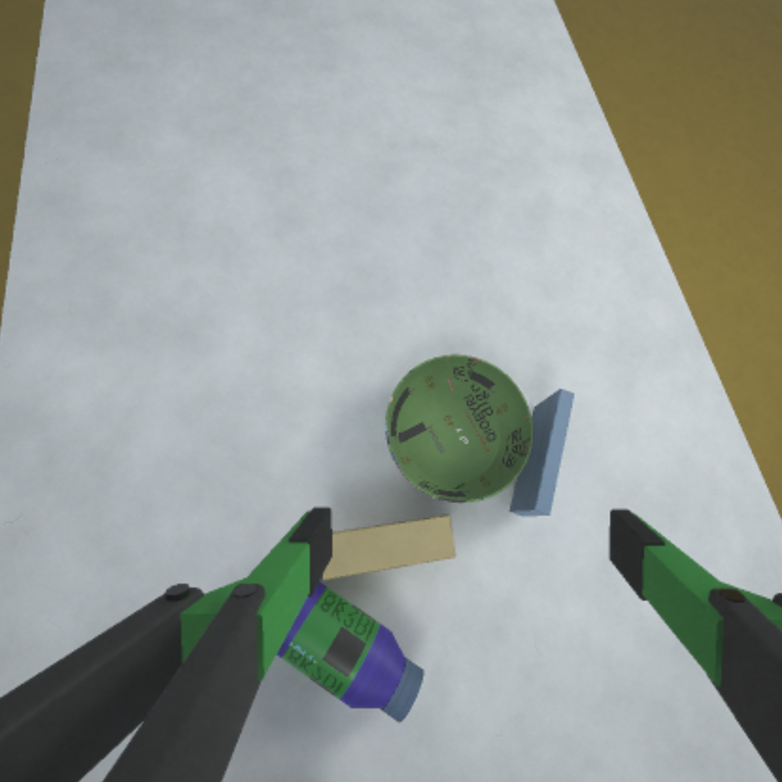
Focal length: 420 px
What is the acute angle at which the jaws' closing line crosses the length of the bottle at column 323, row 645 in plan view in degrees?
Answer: 31
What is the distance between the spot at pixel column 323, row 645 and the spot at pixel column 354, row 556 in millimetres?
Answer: 50
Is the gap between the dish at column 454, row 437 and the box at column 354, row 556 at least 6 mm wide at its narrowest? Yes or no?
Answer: Yes
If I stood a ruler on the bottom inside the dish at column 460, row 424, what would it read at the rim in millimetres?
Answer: 33
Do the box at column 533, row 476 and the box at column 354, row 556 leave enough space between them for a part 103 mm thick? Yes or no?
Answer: No
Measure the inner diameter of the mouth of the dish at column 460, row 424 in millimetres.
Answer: 109
